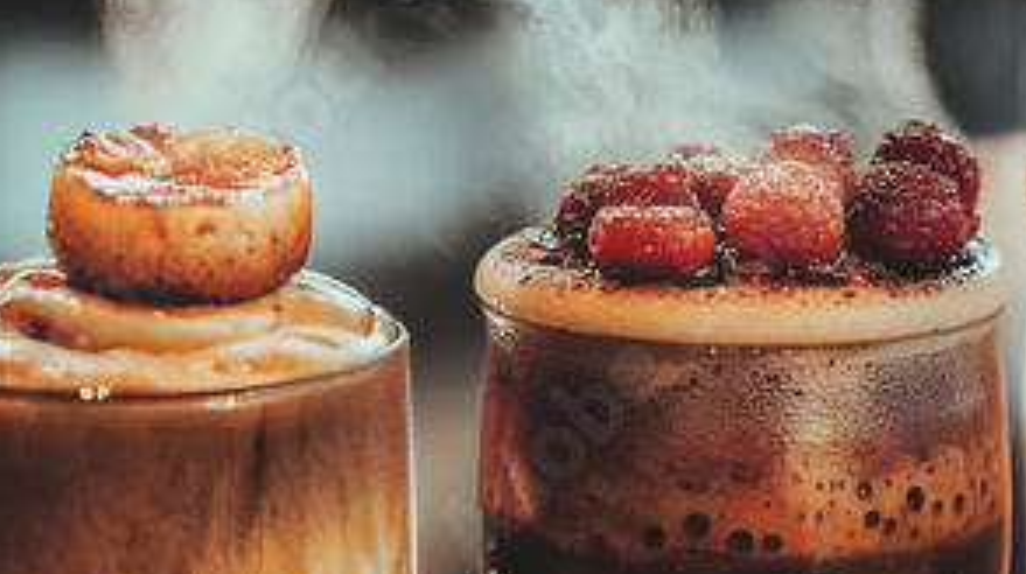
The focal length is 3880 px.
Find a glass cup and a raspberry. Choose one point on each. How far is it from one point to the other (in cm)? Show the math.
Glass cup: at (744, 568), depth: about 58.9 cm
Raspberry: at (908, 215), depth: about 59.5 cm
Gap across the image: about 6.0 cm
Depth gap = 59.5 - 58.9 = 0.6 cm
Distance = sqrt(gap across the image^2 + depth gap^2) = sqrt(6.0^2 + 0.6^2) = 6.0 cm
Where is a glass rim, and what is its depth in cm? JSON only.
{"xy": [134, 397], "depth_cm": 55.4}
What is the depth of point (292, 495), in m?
0.567
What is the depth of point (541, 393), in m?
0.599
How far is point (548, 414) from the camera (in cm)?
59.9
